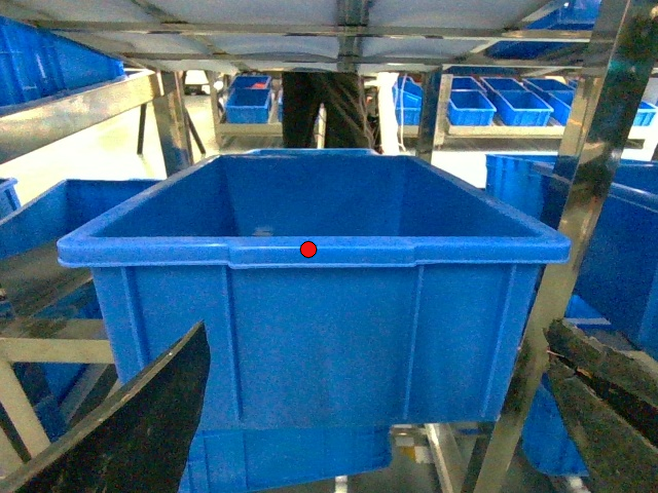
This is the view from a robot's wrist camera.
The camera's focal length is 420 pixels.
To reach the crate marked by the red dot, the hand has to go left.
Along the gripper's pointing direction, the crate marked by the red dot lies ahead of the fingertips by 15.9cm.
